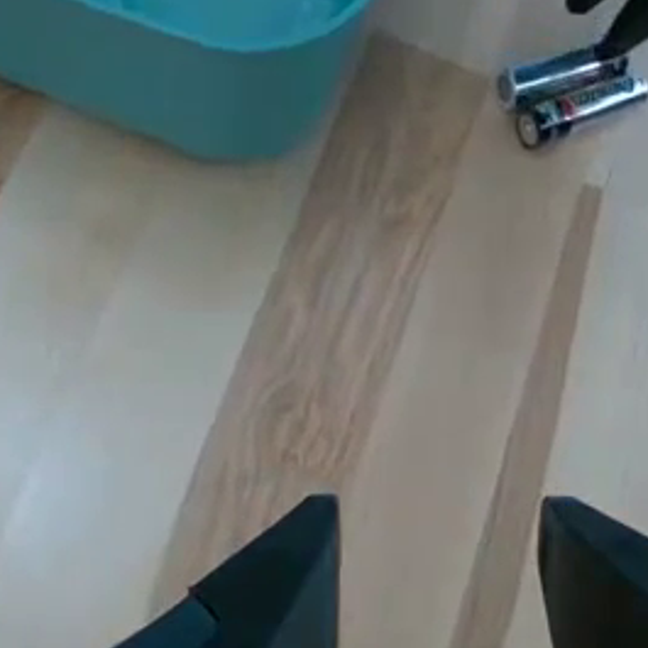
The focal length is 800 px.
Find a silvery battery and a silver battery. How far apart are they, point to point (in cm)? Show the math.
Silvery battery: pixel (546, 121), depth ≈ 27.7 cm
Silver battery: pixel (568, 72), depth ≈ 28.1 cm
Difference in the image plane ≈ 2.1 cm
Depth difference = 28.1 - 27.7 = 0.4 cm
Distance = √(difference in the image plane² + depth difference²) = √(2.1² + 0.4²) = 2.1 cm
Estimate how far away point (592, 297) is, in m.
0.277
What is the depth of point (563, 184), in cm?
28.5
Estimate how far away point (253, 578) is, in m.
0.080
